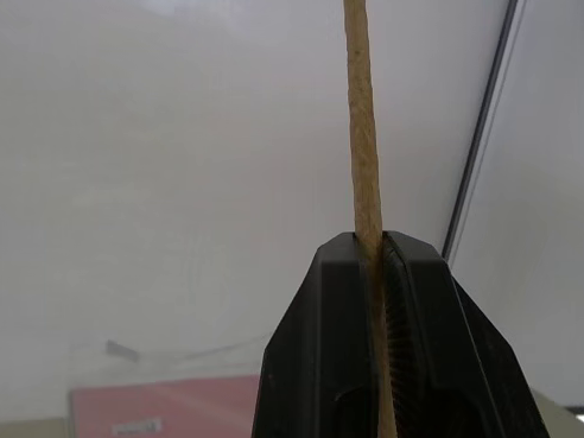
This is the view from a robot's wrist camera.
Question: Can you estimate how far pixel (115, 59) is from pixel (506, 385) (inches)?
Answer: approx. 21.4 inches

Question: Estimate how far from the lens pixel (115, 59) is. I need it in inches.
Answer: approx. 20.4 inches

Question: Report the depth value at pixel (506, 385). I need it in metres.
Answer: approx. 0.060 metres

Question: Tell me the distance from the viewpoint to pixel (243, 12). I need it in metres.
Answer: approx. 0.531 metres

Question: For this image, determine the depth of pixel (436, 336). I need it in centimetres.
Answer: approx. 6.4 centimetres

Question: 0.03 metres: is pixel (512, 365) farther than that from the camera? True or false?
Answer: true

